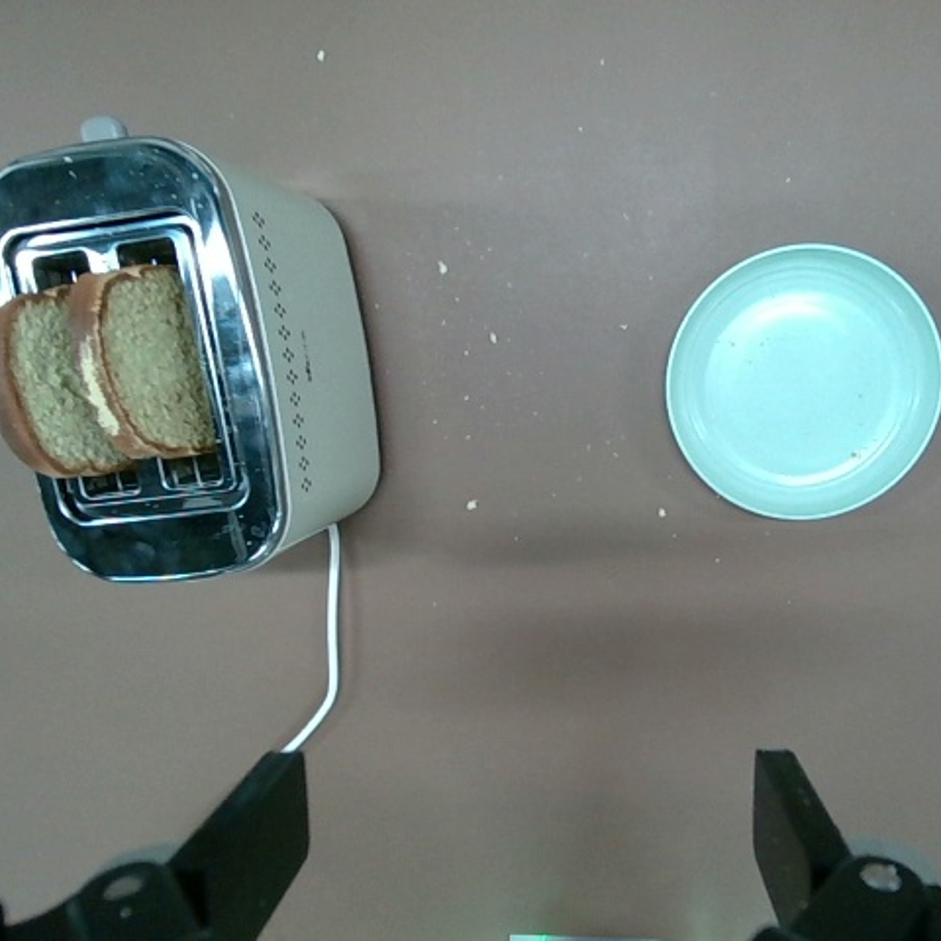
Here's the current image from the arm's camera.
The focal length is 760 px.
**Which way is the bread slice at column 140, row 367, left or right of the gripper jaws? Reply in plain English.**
Relative to the gripper, the bread slice at column 140, row 367 is on the left.

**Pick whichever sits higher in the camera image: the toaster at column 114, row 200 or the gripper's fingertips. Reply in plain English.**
The toaster at column 114, row 200 is higher in the camera image.

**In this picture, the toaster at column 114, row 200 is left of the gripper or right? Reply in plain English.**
Compared with the jaws, the toaster at column 114, row 200 is off to the left.

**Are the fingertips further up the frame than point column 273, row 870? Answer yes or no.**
Yes.

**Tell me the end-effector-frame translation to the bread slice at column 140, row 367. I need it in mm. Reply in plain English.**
The TCP reaches the bread slice at column 140, row 367 after a tool-frame translation of 224 millimeters left, 100 millimeters up and 245 millimeters forward.

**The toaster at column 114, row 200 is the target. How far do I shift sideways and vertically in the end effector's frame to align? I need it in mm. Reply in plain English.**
To center the toaster at column 114, row 200 on the tool axis, the gripper moves 242 millimeters left and 190 millimeters up.

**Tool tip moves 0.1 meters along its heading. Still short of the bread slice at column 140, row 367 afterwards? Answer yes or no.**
Yes.

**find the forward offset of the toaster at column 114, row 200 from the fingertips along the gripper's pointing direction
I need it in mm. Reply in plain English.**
The forward offset of the toaster at column 114, row 200 from the gripper's fingertips along the gripper's pointing direction is 259 millimeters.

